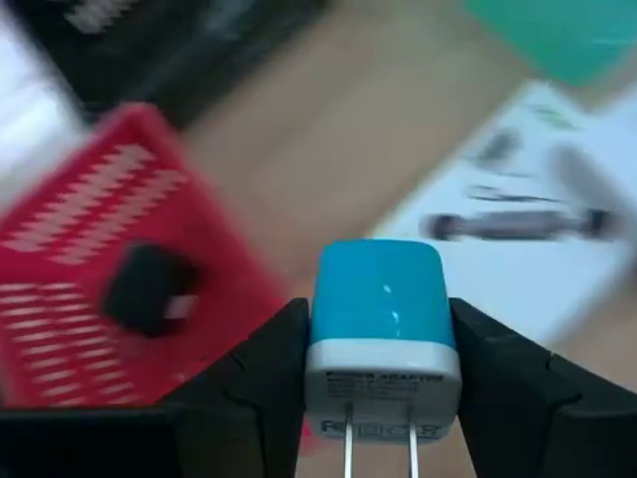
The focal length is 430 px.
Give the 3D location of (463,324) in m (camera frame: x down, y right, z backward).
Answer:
(0.018, 0.030, -0.088)

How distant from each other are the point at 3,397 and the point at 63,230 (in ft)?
0.34

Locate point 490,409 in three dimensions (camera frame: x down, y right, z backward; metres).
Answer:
(0.031, 0.031, -0.075)

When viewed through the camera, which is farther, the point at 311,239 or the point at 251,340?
the point at 311,239

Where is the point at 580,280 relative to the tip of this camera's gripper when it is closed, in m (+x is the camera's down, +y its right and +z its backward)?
(-0.002, 0.099, -0.072)

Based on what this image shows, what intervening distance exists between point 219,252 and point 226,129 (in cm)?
7.2

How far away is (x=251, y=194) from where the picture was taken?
0.781ft

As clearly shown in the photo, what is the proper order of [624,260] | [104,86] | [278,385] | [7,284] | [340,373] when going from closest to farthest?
[278,385]
[340,373]
[624,260]
[7,284]
[104,86]

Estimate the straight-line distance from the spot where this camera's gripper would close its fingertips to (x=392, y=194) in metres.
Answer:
0.12

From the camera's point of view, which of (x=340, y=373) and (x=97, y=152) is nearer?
(x=340, y=373)

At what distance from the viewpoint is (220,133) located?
0.815ft

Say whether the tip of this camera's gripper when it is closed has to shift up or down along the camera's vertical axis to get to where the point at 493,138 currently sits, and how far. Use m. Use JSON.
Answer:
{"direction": "up", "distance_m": 0.067}

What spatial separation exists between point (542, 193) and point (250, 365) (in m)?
0.17

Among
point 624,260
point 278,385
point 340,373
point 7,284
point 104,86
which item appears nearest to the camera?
point 278,385

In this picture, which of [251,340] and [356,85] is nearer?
[251,340]

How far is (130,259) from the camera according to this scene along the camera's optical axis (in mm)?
209

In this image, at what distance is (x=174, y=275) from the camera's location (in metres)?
0.21

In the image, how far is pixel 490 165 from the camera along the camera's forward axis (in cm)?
19.5

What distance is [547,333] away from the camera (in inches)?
7.50

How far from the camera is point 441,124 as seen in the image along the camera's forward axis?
8.69 inches

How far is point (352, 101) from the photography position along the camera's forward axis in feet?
0.77

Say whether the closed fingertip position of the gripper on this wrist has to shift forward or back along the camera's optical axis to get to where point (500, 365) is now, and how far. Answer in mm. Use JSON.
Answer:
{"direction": "back", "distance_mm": 38}

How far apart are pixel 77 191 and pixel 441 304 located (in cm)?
18.5

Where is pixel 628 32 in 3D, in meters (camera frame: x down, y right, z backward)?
(-0.104, 0.156, -0.208)

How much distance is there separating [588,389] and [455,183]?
147 millimetres

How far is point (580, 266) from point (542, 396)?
0.15 m

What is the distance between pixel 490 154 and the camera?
196mm
